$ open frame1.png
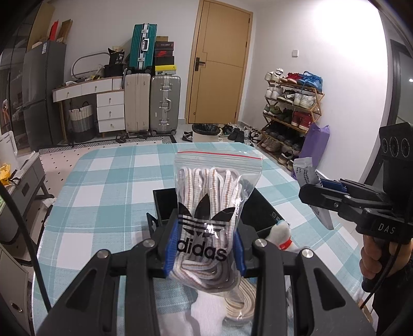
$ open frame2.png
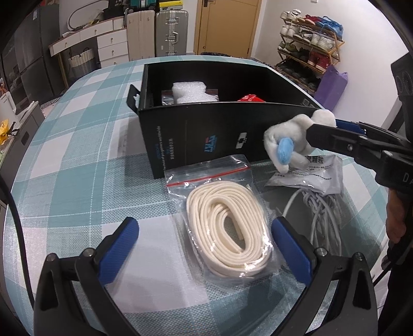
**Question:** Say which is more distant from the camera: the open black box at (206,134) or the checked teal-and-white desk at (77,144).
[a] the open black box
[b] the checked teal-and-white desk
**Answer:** b

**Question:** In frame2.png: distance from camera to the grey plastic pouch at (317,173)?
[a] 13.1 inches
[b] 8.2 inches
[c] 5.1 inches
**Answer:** c

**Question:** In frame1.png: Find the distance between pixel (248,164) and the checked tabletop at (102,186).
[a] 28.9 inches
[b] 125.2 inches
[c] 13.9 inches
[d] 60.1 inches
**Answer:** c

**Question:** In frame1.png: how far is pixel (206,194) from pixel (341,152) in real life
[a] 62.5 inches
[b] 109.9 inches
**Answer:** a

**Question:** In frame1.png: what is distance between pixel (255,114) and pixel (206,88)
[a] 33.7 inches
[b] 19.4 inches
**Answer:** a

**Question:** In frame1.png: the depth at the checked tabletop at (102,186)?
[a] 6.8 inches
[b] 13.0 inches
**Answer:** b

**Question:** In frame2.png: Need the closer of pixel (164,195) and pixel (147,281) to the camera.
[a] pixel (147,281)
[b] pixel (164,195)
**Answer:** a

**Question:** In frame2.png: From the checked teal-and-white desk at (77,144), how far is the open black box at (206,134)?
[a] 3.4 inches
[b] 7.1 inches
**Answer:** b

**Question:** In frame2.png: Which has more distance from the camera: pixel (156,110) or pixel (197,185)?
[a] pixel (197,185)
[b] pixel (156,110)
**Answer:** a

